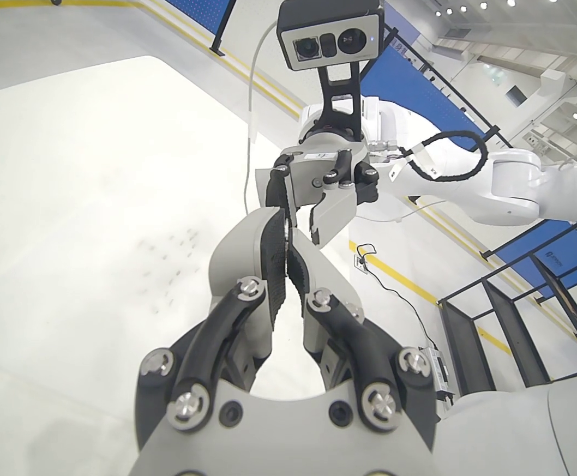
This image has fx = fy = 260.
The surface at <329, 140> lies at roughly 21.9 centimeters from the camera.
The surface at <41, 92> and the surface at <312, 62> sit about 39.5 centimeters from each other.
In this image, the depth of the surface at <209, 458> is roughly 5.2 centimeters.
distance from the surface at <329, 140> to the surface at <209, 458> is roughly 21.7 centimeters
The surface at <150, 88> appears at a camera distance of 48.0 centimeters.
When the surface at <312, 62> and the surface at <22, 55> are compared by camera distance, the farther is the surface at <22, 55>.
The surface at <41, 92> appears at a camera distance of 33.1 centimeters.
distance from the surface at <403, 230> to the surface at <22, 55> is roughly 313.0 centimeters
